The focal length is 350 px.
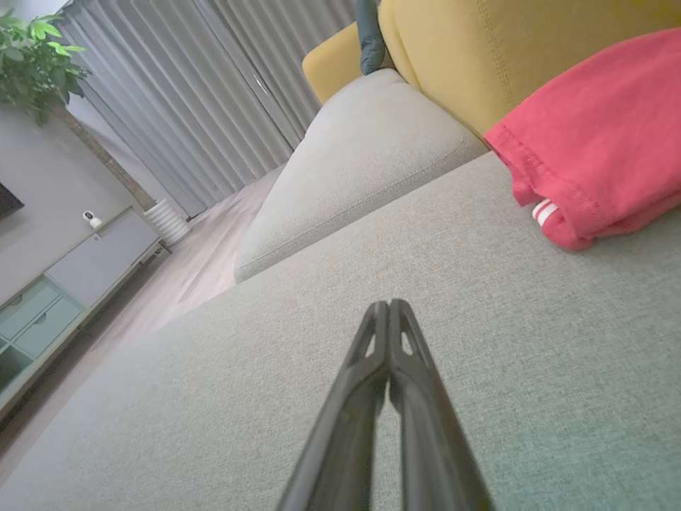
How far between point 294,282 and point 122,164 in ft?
13.428

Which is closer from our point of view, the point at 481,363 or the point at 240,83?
the point at 481,363

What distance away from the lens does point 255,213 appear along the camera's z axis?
108.13 inches

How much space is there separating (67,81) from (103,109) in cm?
95.5

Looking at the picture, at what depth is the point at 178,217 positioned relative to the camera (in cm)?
366.7

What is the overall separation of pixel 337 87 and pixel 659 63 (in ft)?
9.103

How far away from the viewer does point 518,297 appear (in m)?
0.197

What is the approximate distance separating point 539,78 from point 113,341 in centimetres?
241.7

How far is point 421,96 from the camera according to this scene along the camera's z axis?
107.3 cm

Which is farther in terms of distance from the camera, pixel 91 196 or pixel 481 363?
pixel 91 196

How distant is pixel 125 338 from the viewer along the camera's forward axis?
2063mm

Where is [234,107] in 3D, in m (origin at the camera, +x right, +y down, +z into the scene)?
(-1.045, -1.475, 3.775)

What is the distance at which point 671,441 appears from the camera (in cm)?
11.1

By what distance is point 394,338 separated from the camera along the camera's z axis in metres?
0.084

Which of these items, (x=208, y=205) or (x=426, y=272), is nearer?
(x=426, y=272)

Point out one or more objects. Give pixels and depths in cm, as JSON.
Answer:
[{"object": "low cabinet", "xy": [59, 291], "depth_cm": 227.8}, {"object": "leafy plant", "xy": [23, 64], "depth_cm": 278.6}, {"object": "teal cushion", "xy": [369, 35], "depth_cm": 218.6}]

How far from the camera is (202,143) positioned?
3985 millimetres

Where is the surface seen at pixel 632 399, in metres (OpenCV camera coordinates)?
(0.124, 0.061, 0.128)
